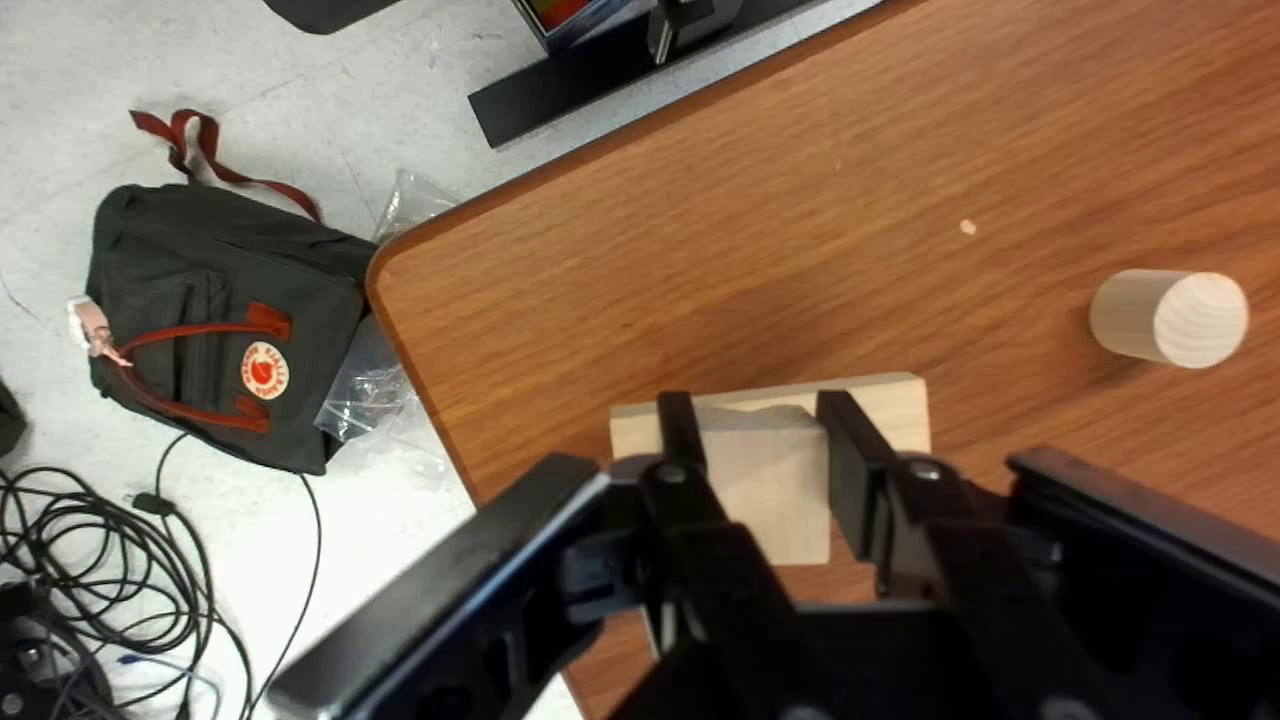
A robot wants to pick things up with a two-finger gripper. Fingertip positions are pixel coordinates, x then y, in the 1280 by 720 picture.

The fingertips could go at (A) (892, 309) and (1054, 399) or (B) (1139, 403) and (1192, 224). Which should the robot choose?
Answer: B

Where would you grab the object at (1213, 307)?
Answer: [[1110, 381], [1151, 233]]

